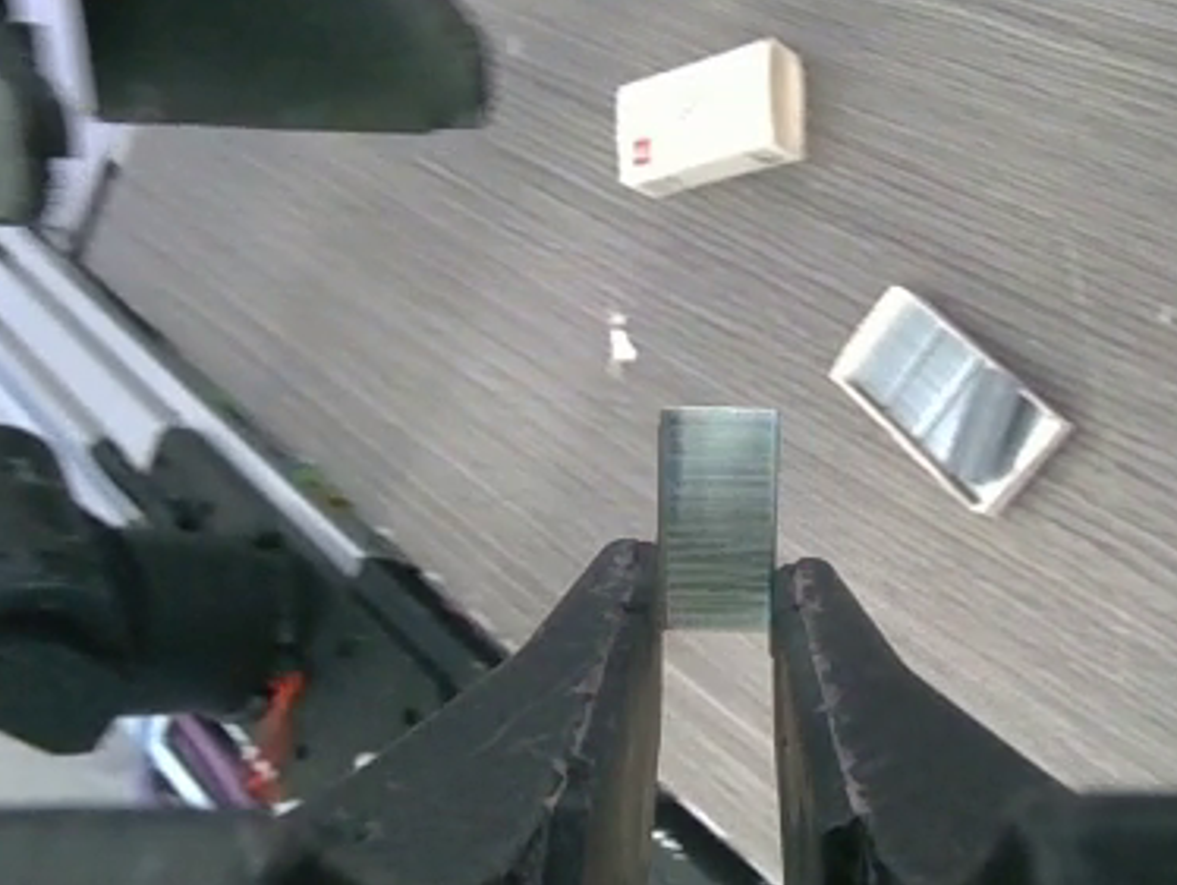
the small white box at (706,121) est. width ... 34 mm
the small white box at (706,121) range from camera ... 383 mm
